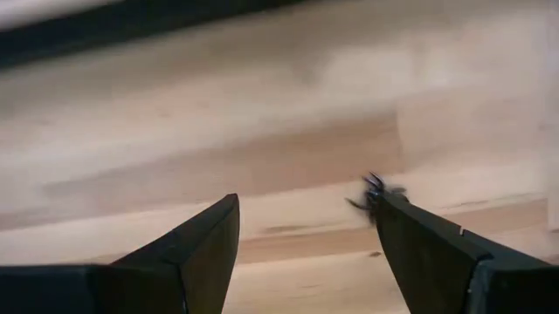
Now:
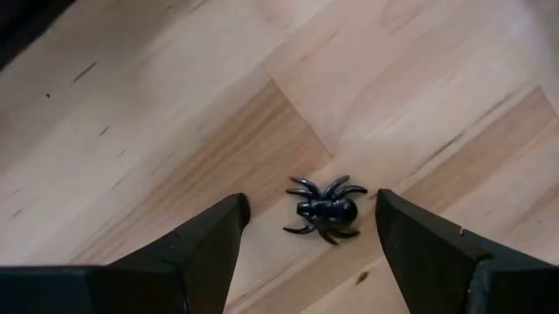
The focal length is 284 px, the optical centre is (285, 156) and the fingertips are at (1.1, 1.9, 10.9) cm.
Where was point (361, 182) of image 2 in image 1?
[410, 197]
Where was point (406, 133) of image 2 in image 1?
[456, 183]
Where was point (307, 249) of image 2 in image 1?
[352, 219]
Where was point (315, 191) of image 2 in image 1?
[381, 187]
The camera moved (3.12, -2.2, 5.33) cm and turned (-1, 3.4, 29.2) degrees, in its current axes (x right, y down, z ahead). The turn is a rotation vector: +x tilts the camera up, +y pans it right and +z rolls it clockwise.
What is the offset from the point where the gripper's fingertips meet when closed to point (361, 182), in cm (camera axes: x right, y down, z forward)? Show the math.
Match in image 1: (410, 197)
Lens distortion: small
Without the rotation = (410, 197) rotated by (1, -3.4, -29.2) degrees = (394, 131)
Parallax in y = 131 - 182 = -51 px
Pixels from centre = 131 - 156 = -25 px
Depth = (focal length × move down - pixels from centre × move ahead) / parallax = (284 × (-2.2) - (-25) × 5.33) / (-51) = (-624.8 - (-133.25)) / (-51) = -491.55 / (-51) = 9.6 cm
Right of the camera = (x - centre x) × depth / focal length = (361 - 285) × 9.6 / 284 = 2.6 cm
Down from the camera = (y - centre y) × depth / focal length = (182 - 156) × 9.6 / 284 = 0.9 cm
Offset = (right, down, depth) - fingertips = (2.6, 0.9, 9.6) - (1.1, 1.9, 10.9) = (1.5, -1.0, -1.3) cm
Between the fingers? maybe
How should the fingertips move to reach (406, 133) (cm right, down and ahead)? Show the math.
Match in image 1: (456, 183)
Lens distortion: small
Without the rotation = (456, 183) rotated by (1, -3.4, -29.2) degrees = (425, 97)
Parallax in y = 97 - 133 = -36 px
Pixels from centre = 97 - 156 = -59 px
Depth = (focal length × move down - pixels from centre × move ahead) / parallax = (284 × (-2.2) - (-59) × 5.33) / (-36) = (-624.8 - (-314.47)) / (-36) = -310.33 / (-36) = 8.6 cm
Right of the camera = (x - centre x) × depth / focal length = (406 - 285) × 8.6 / 284 = 3.7 cm
Down from the camera = (y - centre y) × depth / focal length = (133 - 156) × 8.6 / 284 = -0.7 cm
Offset = (right, down, depth) - fingertips = (3.7, -0.7, 8.6) - (1.1, 1.9, 10.9) = (2.6, -2.6, -2.3) cm
Between the fingers? no
